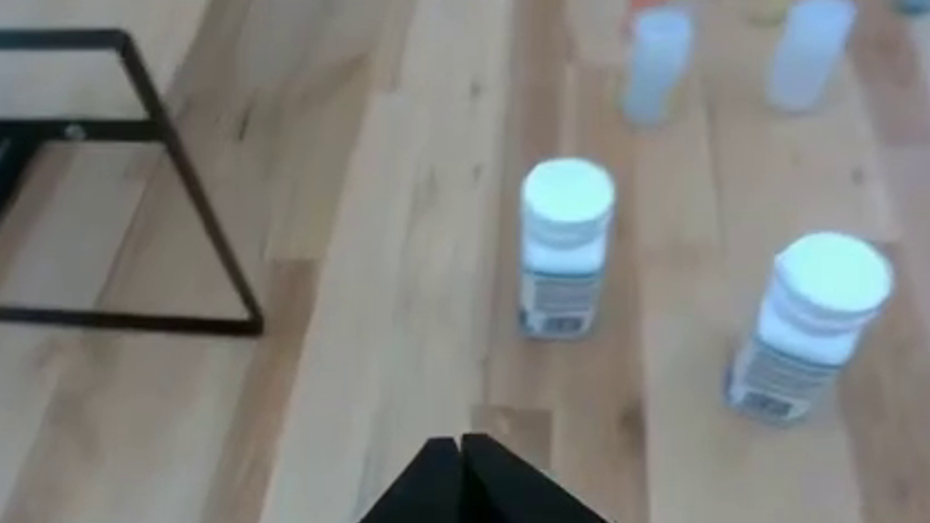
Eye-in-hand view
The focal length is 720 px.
Estimate the straight-line distance from the gripper tips to the white bottle located at [830, 283].
[a] 101 centimeters
[b] 23 centimeters
[c] 48 centimeters
Answer:
b
